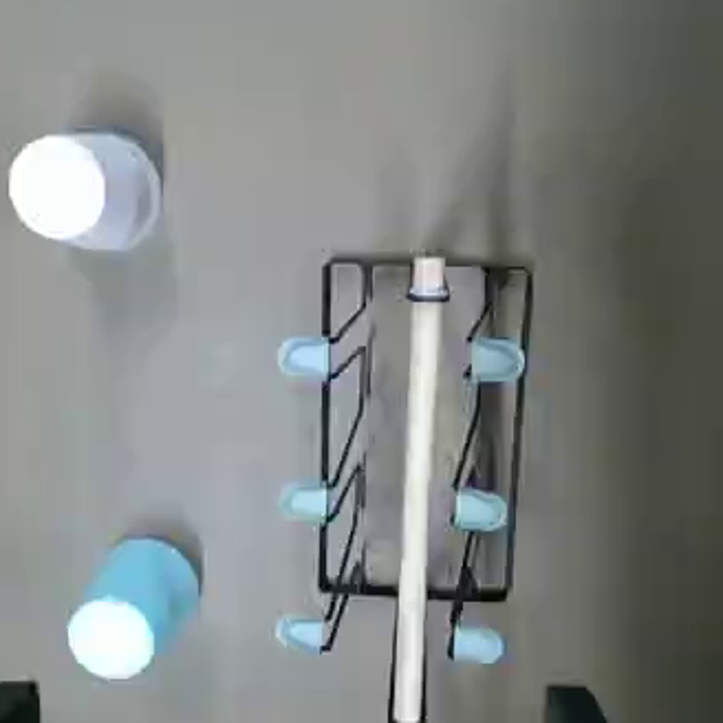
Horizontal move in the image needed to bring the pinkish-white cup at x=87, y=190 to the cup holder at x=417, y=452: right.
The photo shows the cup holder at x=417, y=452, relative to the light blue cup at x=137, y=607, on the right.
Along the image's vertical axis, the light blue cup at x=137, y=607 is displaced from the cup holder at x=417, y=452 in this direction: down.
